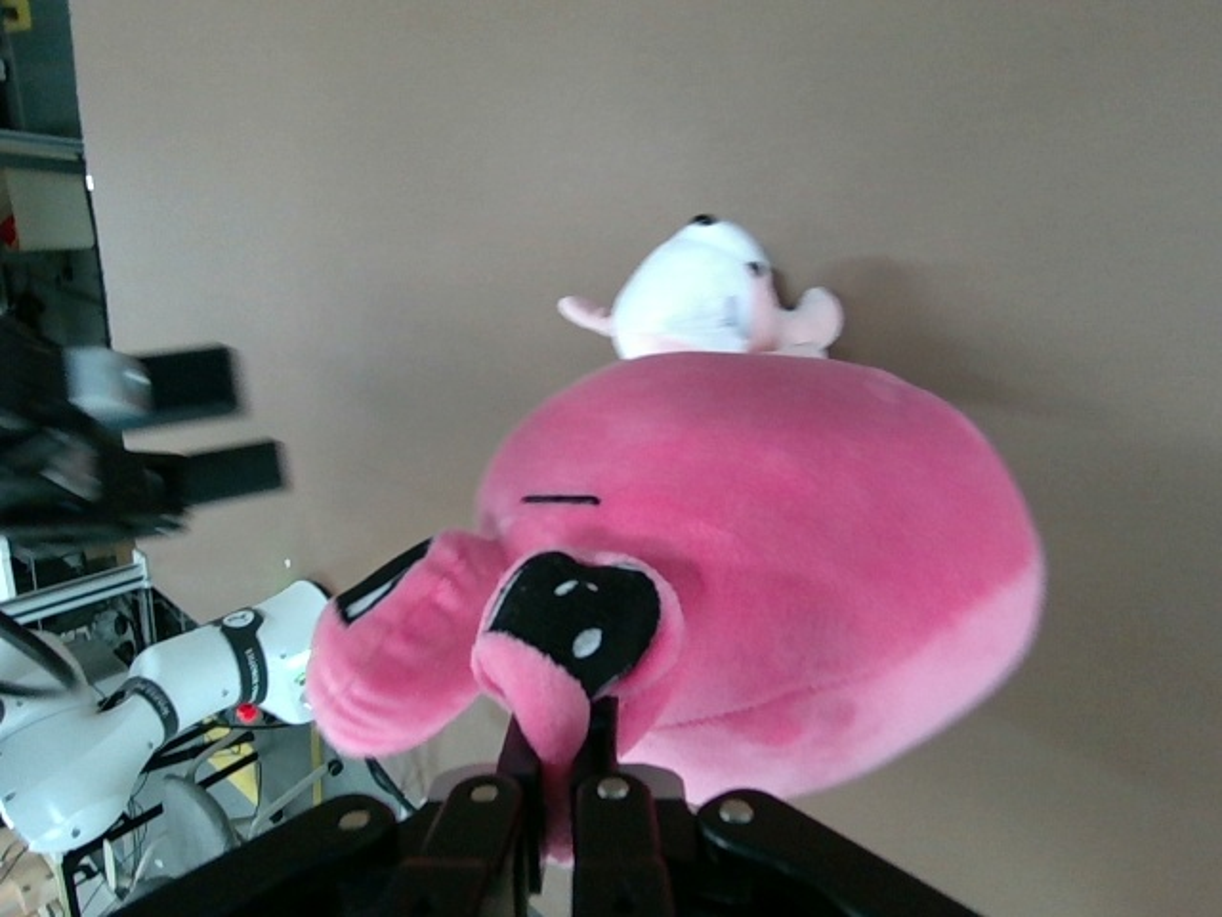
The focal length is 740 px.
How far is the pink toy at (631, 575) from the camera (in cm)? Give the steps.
Physical size ≈ 18.1 cm
Endpoints: (384, 568), (1040, 587)
Size in the image = √((1040 − 384)² + (587 − 568)²) = 656 px
Depth = focal length × physical size / size in the image = 740 × 18.1 / 656 = 20.4 cm
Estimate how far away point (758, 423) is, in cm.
20.9
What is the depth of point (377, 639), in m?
0.171
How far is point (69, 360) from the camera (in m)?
0.345
